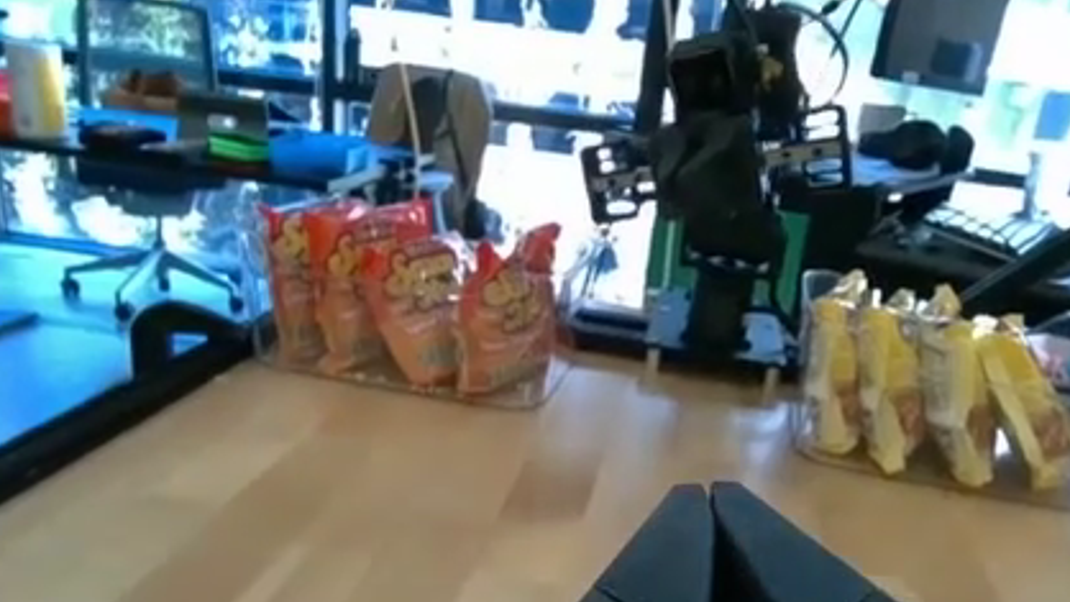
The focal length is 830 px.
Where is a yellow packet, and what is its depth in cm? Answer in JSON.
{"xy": [1040, 423], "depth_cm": 57.1}
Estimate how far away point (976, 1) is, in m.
1.679
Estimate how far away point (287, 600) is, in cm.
38.6
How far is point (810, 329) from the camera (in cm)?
60.1
